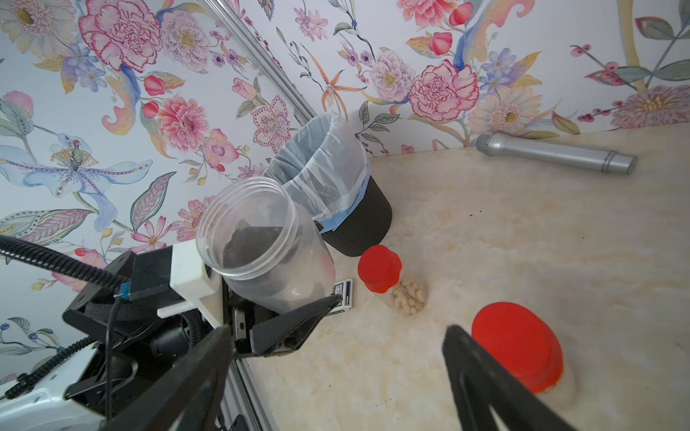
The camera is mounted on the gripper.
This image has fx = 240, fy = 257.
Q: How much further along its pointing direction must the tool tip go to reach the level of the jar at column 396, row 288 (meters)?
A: 0.230 meters more.
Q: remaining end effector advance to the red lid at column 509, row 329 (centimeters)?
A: 9.6 centimeters or so.
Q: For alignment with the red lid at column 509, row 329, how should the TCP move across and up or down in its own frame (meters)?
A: The gripper should go 0.163 meters to the right and 0.113 meters down.
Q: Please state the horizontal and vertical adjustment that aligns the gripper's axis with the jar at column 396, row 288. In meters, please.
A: In the gripper frame, pointing the fingers straight at the jar at column 396, row 288 calls for a shift of 0.093 meters to the right and 0.194 meters down.
